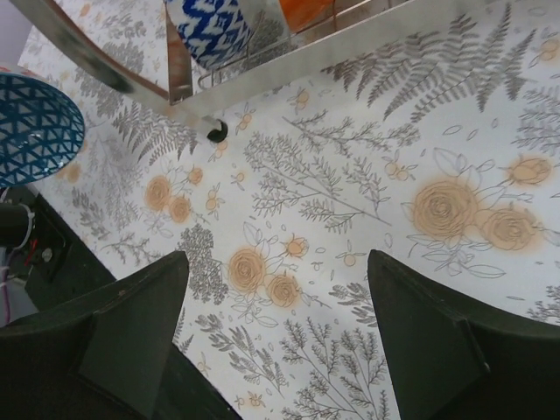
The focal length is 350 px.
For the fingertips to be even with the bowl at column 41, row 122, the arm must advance 0.191 m.
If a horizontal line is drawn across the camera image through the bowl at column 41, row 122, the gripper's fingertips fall below it.
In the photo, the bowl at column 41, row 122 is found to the left of the gripper.
